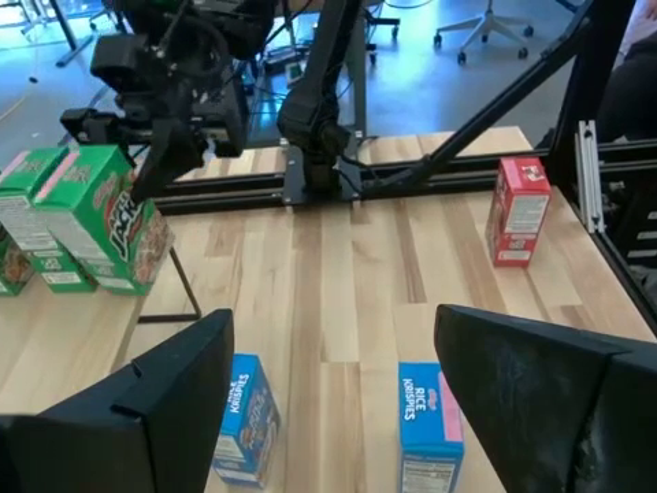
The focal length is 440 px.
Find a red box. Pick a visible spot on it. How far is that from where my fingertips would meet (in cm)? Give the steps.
Where the fingertips would meet: pixel (332, 328), depth: about 11.0 cm
Red box: pixel (520, 200), depth: about 50.0 cm
Ahead = object depth - fingertip depth = 50.0 - 11.0 = 39.0 cm
Right of the fingertips: about 25.0 cm
Down from the fingertips: about -7.6 cm
Distance = sqrt(ahead^2 + right^2 + down^2) = sqrt(39.0^2 + 25.0^2 + (-7.6)^2) = 46.9 cm
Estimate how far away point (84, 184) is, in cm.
34.6
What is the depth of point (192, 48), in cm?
44.5
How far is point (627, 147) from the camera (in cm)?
69.4
